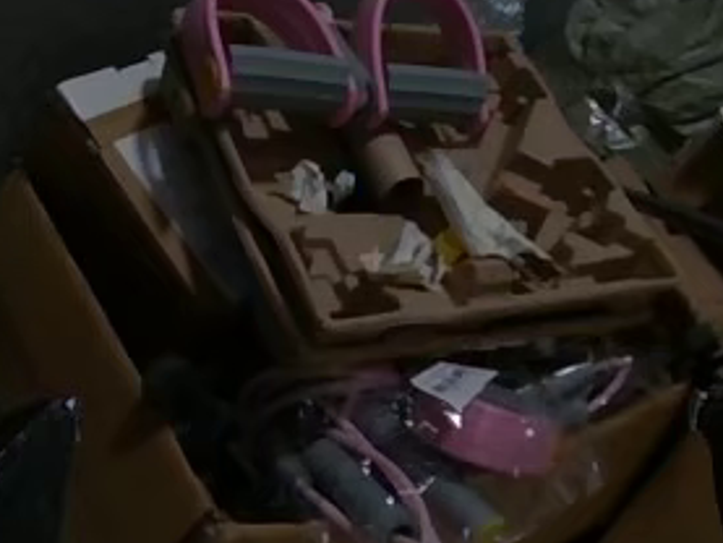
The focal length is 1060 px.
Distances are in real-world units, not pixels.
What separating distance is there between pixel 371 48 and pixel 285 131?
90mm

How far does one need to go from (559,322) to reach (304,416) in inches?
8.13

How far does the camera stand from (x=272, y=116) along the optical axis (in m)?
0.79

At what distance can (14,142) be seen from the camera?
33.68 inches

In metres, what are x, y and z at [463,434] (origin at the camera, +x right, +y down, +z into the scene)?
(0.065, 0.105, 0.693)

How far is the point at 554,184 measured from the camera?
86.0 cm

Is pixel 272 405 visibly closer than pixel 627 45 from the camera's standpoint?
Yes

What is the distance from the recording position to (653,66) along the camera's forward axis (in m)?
1.09

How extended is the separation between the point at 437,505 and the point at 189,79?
1.118 ft

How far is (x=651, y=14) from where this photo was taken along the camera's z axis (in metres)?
1.12

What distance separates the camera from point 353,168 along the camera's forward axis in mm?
796

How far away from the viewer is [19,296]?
0.82 metres

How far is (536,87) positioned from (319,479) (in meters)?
0.40

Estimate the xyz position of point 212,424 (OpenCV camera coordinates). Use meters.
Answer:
(-0.105, 0.108, 0.745)

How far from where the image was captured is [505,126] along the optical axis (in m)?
0.89

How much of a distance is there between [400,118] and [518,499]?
288 millimetres

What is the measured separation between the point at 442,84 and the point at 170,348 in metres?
0.28

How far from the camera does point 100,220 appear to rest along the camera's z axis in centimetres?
79.6

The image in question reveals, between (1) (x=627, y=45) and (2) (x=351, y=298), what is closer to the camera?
(2) (x=351, y=298)

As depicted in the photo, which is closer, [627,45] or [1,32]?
[1,32]

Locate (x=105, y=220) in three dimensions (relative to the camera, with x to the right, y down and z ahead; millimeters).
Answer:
(-195, -39, 793)
